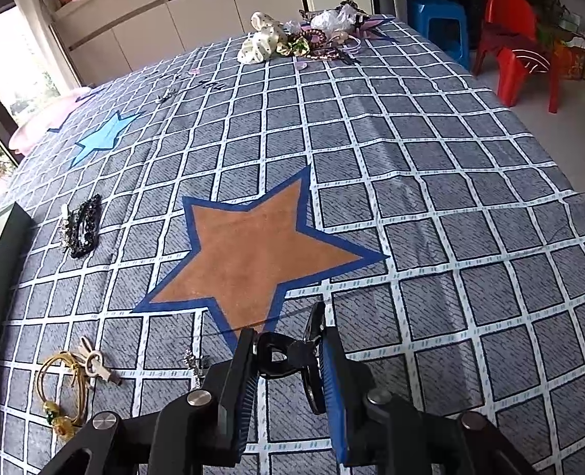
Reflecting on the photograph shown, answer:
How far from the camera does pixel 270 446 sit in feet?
0.428

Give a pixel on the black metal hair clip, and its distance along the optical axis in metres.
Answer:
(289,352), 0.114 metres

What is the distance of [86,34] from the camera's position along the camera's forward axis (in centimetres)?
100.9

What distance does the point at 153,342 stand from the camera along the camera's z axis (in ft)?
0.577

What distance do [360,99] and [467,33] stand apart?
56.04 inches

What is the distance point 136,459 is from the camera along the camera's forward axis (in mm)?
59

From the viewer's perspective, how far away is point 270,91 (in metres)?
0.335

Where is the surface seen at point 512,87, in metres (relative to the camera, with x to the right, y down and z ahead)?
(1.009, -0.711, 1.073)

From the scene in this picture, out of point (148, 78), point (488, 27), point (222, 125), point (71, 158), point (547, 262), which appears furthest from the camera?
point (488, 27)

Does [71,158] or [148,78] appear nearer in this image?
[71,158]

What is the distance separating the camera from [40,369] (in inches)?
6.76

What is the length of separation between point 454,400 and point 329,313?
0.084m

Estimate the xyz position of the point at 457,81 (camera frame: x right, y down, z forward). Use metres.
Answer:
(0.193, -0.186, 0.303)

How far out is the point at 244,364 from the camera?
0.094m

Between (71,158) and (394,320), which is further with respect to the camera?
(71,158)

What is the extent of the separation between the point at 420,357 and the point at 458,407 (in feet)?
0.113

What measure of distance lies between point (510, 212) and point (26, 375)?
0.395 metres

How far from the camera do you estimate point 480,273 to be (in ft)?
0.538
